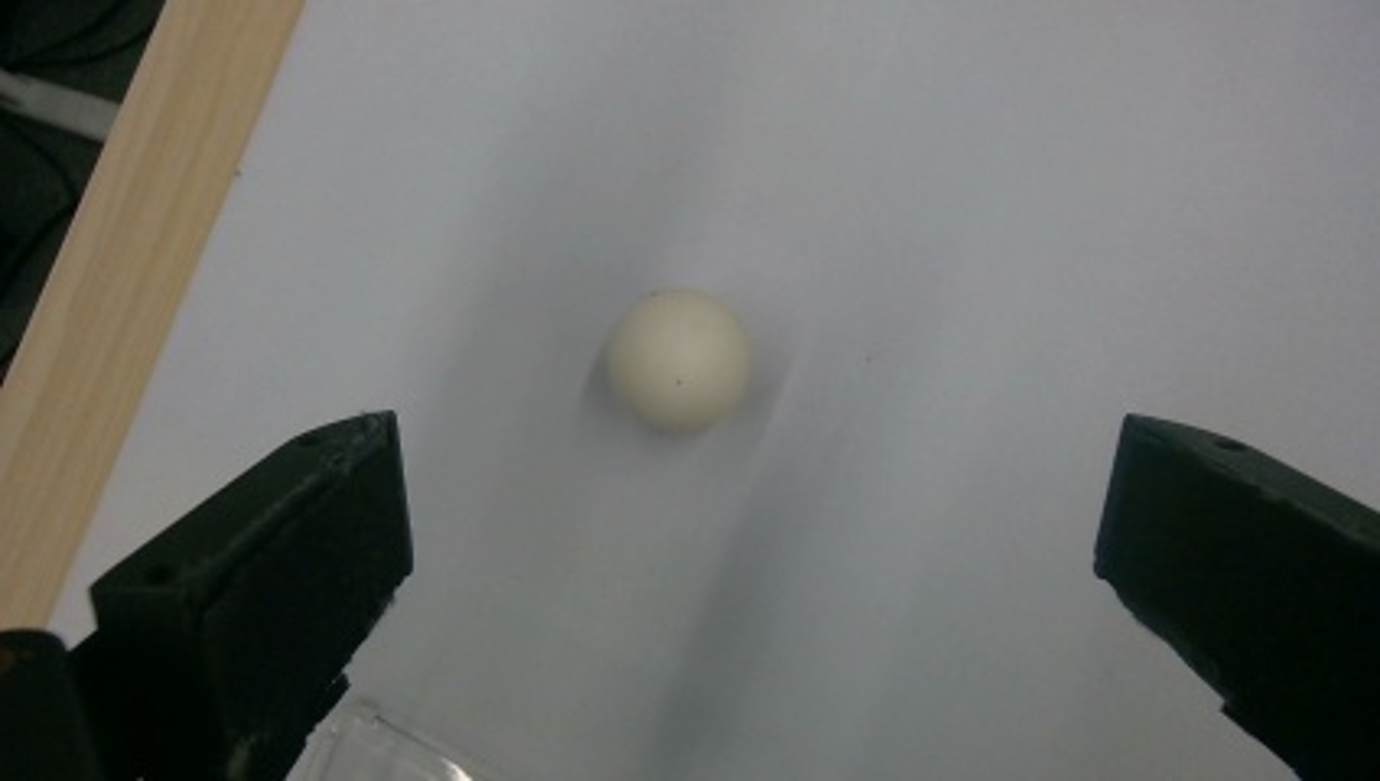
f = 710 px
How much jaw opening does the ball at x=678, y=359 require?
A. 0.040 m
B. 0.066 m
A

